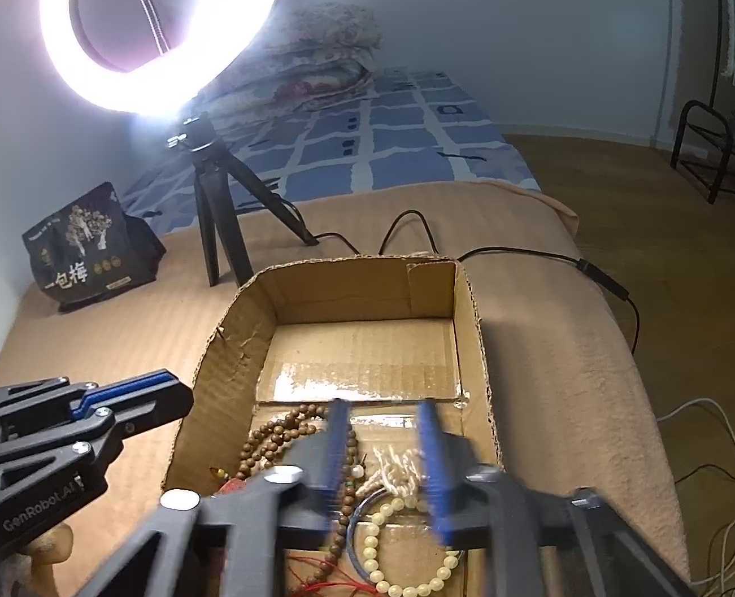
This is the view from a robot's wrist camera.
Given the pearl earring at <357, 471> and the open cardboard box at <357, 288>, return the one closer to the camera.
The pearl earring.
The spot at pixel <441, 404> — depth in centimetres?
Approximately 22.7 cm.
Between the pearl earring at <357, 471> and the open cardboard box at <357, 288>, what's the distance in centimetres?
Approximately 13.7 cm.
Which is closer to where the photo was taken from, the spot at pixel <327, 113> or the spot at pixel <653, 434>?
The spot at pixel <653, 434>.
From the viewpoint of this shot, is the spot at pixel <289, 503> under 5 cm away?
No.
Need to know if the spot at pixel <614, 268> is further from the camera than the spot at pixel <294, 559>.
Yes.
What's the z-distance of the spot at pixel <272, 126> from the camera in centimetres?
Approximately 85.7 cm.
